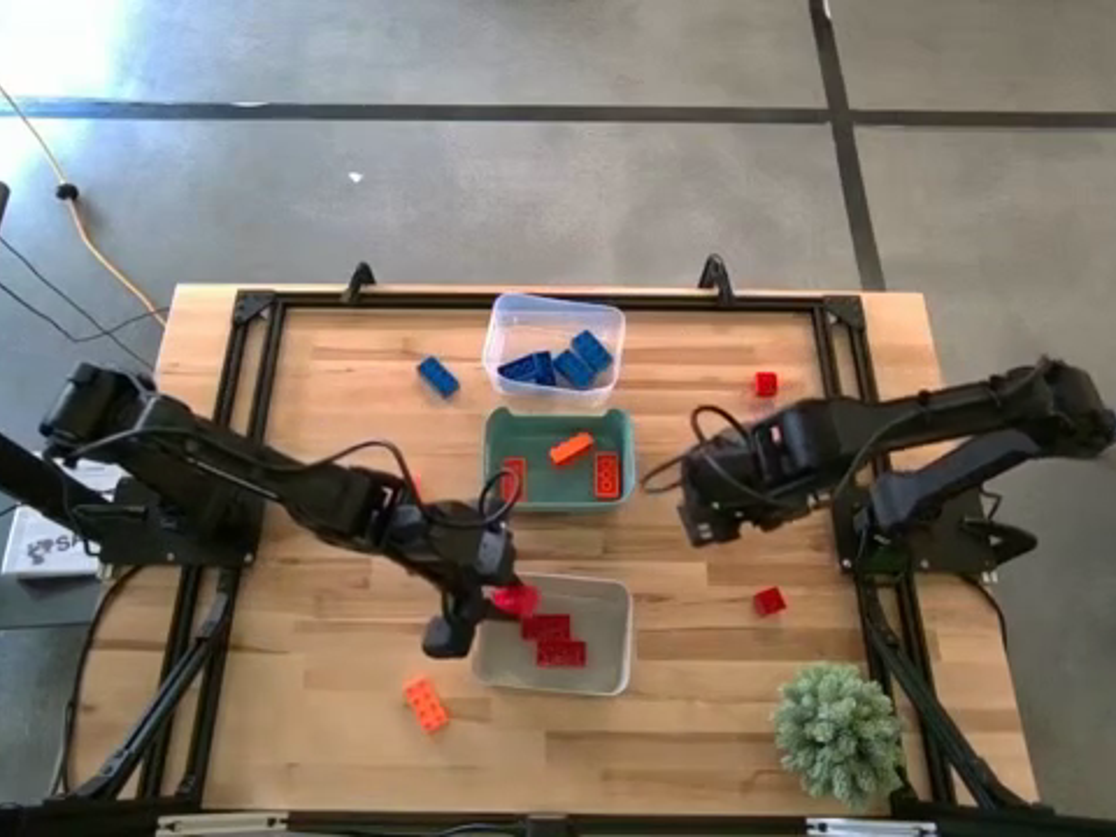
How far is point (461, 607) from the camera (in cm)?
80.9
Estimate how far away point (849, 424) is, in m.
0.656
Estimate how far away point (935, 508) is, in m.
0.879
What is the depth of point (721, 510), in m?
0.818
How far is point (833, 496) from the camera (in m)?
0.824
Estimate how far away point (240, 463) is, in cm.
68.4
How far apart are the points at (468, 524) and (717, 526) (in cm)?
27.7
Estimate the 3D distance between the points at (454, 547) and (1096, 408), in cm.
60.3
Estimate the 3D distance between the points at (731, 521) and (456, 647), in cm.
32.7
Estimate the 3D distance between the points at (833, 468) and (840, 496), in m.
0.194
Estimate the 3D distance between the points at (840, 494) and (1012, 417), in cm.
22.0
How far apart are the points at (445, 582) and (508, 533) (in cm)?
8.9
